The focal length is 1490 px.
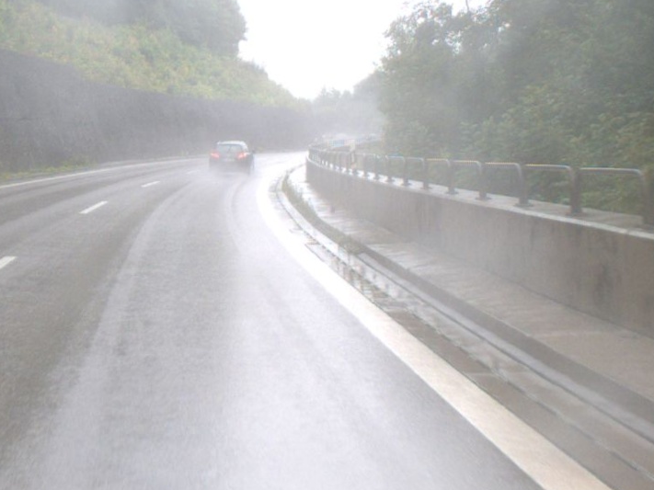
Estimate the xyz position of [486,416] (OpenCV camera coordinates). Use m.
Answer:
(0.88, 0.91, 8.58)

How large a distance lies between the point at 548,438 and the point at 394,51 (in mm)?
42916

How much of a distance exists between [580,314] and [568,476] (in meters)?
5.39

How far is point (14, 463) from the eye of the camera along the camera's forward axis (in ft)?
22.4

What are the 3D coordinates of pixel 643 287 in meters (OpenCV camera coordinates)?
(2.26, 0.28, 10.98)

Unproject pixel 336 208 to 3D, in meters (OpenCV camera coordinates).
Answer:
(0.18, -0.73, 30.61)

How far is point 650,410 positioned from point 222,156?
54027 millimetres

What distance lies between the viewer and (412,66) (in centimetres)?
5074

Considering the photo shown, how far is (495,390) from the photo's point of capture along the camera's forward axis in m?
9.46

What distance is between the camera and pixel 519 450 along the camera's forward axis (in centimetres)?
764

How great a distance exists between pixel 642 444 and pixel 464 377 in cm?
221

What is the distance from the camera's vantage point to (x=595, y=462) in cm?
743

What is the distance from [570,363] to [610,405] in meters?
1.19

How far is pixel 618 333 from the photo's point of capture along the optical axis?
1120 centimetres

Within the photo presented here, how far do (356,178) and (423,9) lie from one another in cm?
1493

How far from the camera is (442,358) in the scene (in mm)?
10864

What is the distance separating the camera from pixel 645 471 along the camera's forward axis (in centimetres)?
741

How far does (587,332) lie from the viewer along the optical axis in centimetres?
1097
